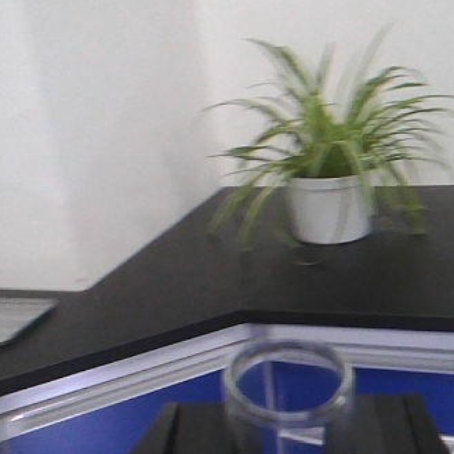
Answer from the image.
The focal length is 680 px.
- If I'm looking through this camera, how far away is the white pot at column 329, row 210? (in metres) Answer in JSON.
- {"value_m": 1.210}
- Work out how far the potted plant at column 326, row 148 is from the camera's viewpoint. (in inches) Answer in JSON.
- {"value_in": 45.4}
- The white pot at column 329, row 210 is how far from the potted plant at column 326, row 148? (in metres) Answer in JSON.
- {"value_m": 0.115}
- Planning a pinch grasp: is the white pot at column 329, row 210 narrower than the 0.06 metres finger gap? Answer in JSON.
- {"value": false}
